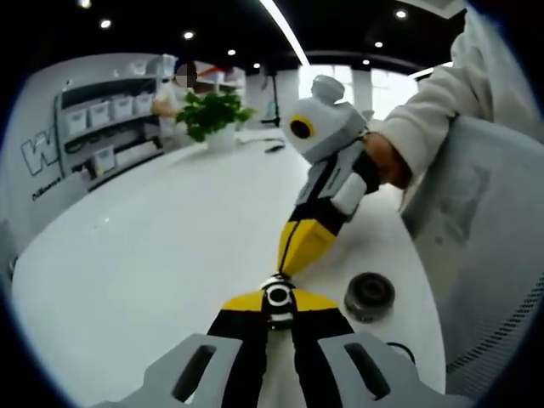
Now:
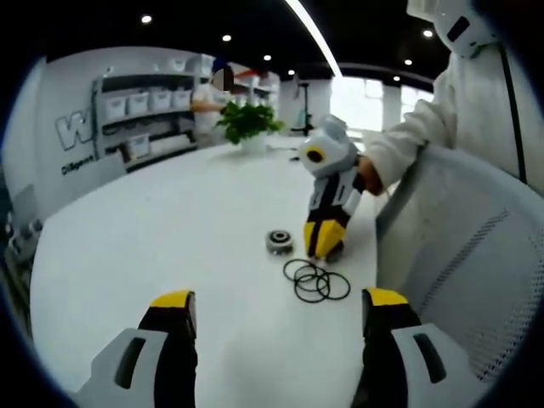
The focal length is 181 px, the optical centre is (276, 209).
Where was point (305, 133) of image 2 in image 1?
[277, 124]
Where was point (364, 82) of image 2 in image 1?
[332, 68]
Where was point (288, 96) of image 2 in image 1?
[255, 90]
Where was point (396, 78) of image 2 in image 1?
[366, 62]
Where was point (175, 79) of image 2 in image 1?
[137, 84]
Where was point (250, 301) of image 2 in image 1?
out of view
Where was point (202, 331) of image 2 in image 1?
out of view
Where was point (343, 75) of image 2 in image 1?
[311, 63]
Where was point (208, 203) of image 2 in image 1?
[160, 227]
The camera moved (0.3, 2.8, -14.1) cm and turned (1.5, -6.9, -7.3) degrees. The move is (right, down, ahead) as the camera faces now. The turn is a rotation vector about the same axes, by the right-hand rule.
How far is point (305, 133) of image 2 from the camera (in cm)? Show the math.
Match in image 1: (277, 124)
Lens distortion: too large to triangulate
Depth by eye ≈ 216.9 cm
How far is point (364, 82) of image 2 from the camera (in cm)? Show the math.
Match in image 1: (332, 68)
Lens distortion: too large to triangulate
Depth by eye ≈ 359.4 cm
